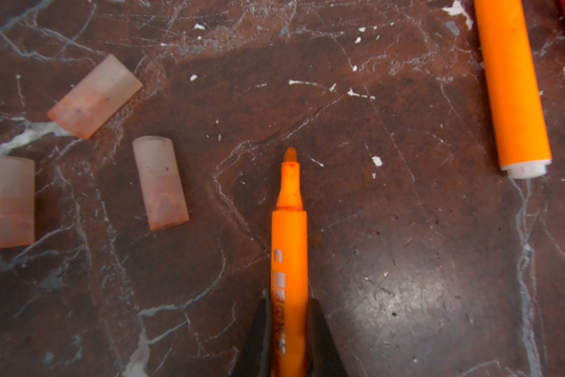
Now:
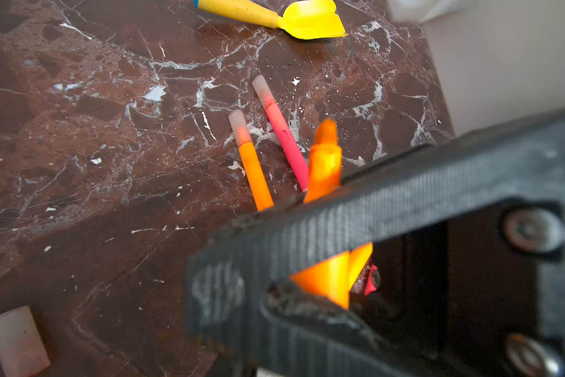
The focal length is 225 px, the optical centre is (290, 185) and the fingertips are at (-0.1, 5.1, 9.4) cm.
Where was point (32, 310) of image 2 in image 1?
[174, 148]
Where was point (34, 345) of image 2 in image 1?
[174, 189]
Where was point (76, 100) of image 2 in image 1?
out of view
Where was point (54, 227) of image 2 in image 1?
[202, 52]
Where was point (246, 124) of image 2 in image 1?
out of view
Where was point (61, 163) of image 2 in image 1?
out of view
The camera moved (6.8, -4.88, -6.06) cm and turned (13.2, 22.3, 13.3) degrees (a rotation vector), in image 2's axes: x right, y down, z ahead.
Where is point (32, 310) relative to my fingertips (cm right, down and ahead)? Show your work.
Match in image 1: (174, 148)
Lens distortion: small, but non-square pixels can throw off triangulation
Depth by eye ≈ 13.8 cm
Right of the camera ≈ -16.0 cm
Down from the camera ≈ 7.2 cm
From the fingertips = (right, down, depth) - fingertips = (-16.0, 7.2, 13.8) - (-0.1, 5.1, 9.4) = (-15.9, 2.1, 4.4) cm
Between the fingers? no
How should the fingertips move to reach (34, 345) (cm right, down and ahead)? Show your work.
Match in image 1: (174, 189)
Lens distortion: small, but non-square pixels can throw off triangulation
Depth by eye ≈ 12.8 cm
Right of the camera ≈ -14.7 cm
Down from the camera ≈ 8.5 cm
From the fingertips = (right, down, depth) - fingertips = (-14.7, 8.5, 12.8) - (-0.1, 5.1, 9.4) = (-14.6, 3.4, 3.4) cm
Between the fingers? no
